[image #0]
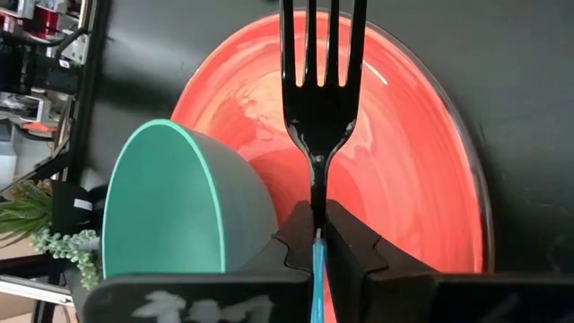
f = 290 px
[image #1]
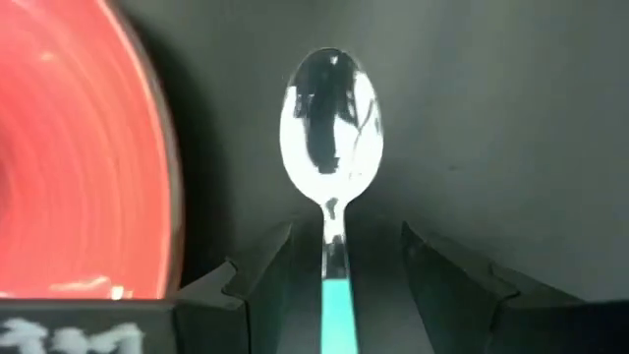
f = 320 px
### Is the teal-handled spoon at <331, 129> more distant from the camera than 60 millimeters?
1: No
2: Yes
2: Yes

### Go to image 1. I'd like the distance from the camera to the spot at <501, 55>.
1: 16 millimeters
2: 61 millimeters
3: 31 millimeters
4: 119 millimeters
4: 119 millimeters

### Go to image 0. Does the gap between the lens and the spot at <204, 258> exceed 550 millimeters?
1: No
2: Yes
1: No

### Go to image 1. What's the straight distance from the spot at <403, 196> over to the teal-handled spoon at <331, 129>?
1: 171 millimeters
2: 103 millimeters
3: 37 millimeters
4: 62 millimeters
3: 37 millimeters

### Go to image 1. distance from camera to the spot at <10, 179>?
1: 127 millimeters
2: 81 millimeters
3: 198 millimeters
1: 127 millimeters

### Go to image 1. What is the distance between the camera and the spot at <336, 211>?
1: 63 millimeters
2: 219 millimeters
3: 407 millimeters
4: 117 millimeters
4: 117 millimeters

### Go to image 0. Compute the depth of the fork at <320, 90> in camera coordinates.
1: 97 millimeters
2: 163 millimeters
1: 97 millimeters

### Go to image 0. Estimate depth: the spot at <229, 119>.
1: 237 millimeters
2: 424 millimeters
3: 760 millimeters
1: 237 millimeters

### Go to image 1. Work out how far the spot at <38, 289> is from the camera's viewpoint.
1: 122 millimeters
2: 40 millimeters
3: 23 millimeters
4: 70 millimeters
1: 122 millimeters

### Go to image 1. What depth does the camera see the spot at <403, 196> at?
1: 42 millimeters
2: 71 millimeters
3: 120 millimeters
3: 120 millimeters

